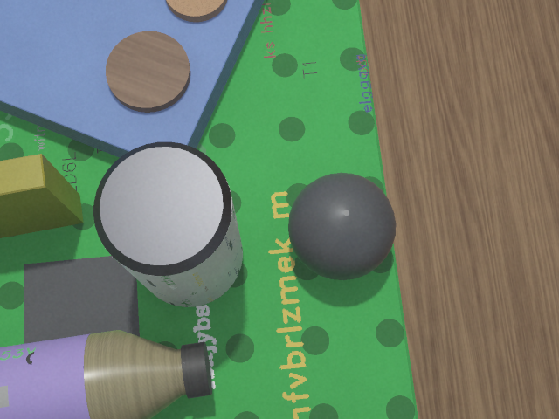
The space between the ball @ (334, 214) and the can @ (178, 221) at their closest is 29 millimetres.
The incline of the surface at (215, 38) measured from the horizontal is 0°.
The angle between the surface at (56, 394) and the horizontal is 8°.
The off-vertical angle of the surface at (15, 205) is 0°.
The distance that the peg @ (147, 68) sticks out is 7 millimetres.
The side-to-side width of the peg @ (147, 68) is 52 millimetres.
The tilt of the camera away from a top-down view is 15°.
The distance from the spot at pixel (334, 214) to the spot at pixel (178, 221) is 100 millimetres.
